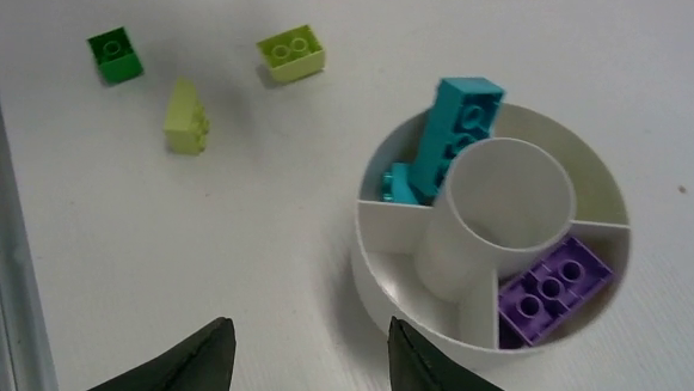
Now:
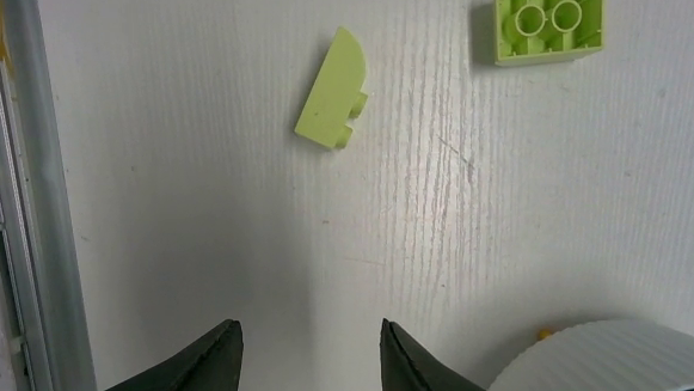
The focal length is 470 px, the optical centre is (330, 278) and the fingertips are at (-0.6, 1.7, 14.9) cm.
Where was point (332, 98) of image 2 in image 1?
[180, 108]
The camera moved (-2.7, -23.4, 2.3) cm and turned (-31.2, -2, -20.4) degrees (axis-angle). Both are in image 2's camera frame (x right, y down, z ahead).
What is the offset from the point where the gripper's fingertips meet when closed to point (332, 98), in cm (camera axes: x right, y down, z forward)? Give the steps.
Same point in image 1: (180, 108)
Lens distortion: small
Corrected for the turn = (180, 108) rotated by (31.2, 2, 20.4) degrees = (289, -370)
Shift in y = -370 - 98 = -468 px
Pixels from centre = -370 - 278 = -648 px
Depth = (focal length × move down - pixels from centre × move ahead) / shift = (470 × (-23.4) - (-648) × 2.3) / (-468) = (-10998 - (-1490.4)) / (-468) = -9507.6 / (-468) = 20.3 cm
Right of the camera = (x - centre x) × depth / focal length = (332 - 330) × 20.3 / 470 = 0.1 cm
Down from the camera = (y - centre y) × depth / focal length = (98 - 278) × 20.3 / 470 = -7.8 cm
From the fingertips = (right, down, depth) - fingertips = (0.1, -7.8, 20.3) - (-0.6, 1.7, 14.9) = (0.7, -9.5, 5.4) cm
If I closed now, would that point be between the fingertips? no
